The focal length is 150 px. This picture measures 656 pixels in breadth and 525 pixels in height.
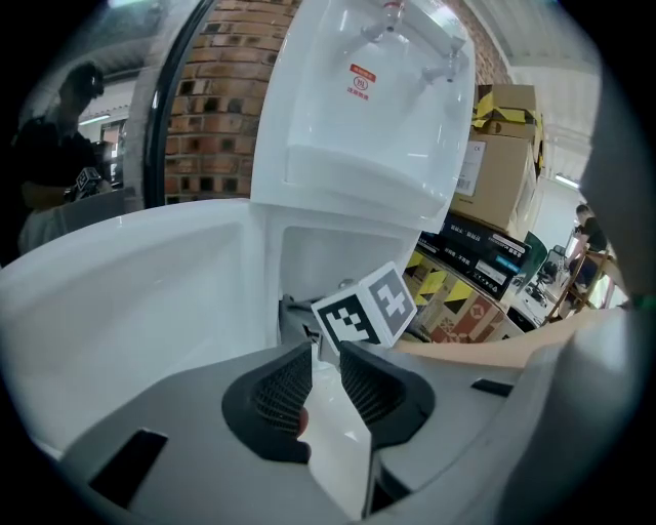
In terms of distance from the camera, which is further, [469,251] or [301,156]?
[469,251]

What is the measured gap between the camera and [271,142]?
10.6cm

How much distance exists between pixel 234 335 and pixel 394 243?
0.316m

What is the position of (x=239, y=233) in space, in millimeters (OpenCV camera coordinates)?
(-86, -26, 134)

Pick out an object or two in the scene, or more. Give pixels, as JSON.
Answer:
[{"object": "cabinet", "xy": [329, 260]}]

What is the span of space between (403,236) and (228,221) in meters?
0.266

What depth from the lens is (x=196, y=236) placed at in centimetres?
10.0

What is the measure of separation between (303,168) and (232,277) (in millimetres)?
131

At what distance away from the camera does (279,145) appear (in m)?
0.109

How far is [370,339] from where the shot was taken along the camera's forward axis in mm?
127

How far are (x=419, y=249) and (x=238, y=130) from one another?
665 millimetres

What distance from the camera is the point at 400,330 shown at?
5.32 inches

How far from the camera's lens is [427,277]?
16.00 inches

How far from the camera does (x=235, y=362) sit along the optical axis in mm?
65

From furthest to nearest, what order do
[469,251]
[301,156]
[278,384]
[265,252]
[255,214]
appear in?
[469,251]
[265,252]
[255,214]
[301,156]
[278,384]

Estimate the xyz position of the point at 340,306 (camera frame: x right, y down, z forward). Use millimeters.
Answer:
(10, 41, 135)

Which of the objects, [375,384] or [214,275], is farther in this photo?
[214,275]

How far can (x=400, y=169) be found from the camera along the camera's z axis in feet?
0.619
